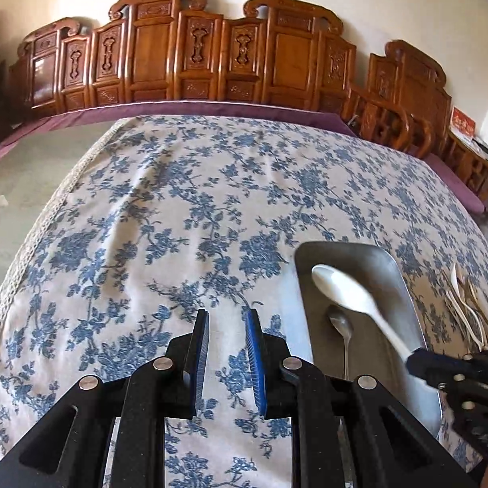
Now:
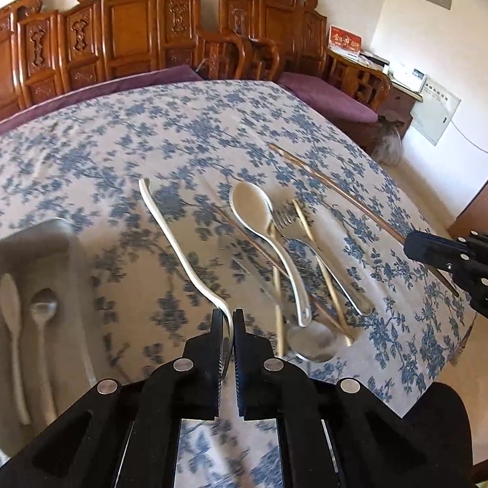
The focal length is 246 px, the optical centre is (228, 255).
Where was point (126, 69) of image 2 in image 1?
[282, 99]
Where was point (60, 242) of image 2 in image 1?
[361, 266]
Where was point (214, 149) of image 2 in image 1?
[420, 222]
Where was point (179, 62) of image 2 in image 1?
[330, 109]
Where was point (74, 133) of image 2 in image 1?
[295, 153]
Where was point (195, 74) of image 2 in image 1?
[348, 127]
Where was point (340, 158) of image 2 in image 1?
[481, 252]
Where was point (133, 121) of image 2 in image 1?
[349, 167]
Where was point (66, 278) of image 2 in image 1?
hidden
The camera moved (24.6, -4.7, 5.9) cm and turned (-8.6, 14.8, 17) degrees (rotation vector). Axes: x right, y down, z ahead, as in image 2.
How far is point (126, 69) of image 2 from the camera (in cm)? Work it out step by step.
Same point in image 1: (282, 99)
Lens distortion: too large to triangulate
Depth by eye ≈ 85.6 cm
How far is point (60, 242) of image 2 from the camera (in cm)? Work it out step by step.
Same point in image 1: (361, 266)
Lens distortion: too large to triangulate
Depth by eye ≈ 21.1 cm
